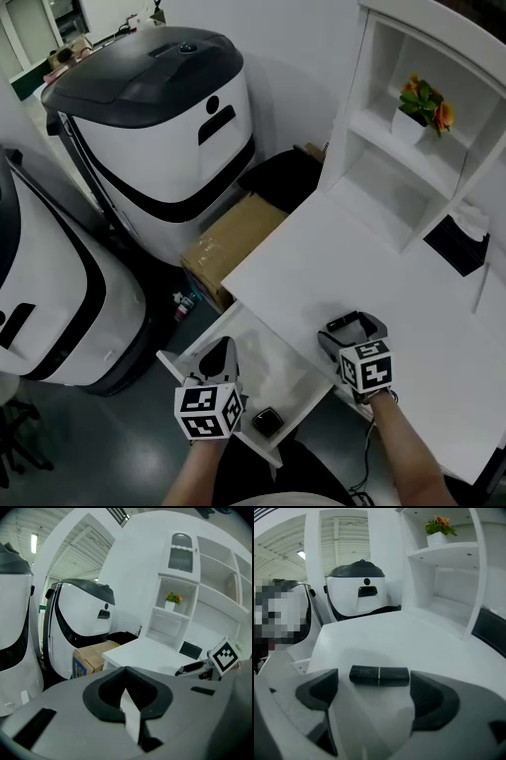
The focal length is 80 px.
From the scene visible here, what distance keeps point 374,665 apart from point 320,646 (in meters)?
0.141

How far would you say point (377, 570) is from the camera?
1.803 feet

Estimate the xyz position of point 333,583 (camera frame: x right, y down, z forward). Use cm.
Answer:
(-33.0, -37.3, 46.3)

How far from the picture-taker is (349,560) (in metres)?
2.881

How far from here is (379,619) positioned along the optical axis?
0.286m

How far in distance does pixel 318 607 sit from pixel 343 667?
1.199 m

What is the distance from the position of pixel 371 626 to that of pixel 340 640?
3.88 inches

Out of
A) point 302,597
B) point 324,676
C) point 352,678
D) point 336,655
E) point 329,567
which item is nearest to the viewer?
point 324,676

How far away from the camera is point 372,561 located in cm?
94.1

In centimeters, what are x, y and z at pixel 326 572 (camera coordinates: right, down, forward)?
(-276.1, -326.3, 300.3)

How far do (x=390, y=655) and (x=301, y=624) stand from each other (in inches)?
27.36

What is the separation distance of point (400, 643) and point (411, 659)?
46mm

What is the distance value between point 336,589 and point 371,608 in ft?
1.020

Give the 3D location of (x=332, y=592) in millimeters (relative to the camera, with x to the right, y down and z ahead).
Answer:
(-362, -323, 513)

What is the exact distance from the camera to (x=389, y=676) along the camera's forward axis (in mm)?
88

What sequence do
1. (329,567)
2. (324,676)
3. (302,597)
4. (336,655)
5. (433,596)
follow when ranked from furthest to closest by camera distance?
(329,567), (302,597), (433,596), (336,655), (324,676)

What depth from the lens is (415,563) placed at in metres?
0.264

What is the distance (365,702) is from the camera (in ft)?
0.251

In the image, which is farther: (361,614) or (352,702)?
(361,614)

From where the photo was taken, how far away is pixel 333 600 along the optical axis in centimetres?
55.4

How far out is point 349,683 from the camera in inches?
3.80

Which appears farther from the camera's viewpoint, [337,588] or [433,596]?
[337,588]

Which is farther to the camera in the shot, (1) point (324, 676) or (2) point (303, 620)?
(2) point (303, 620)
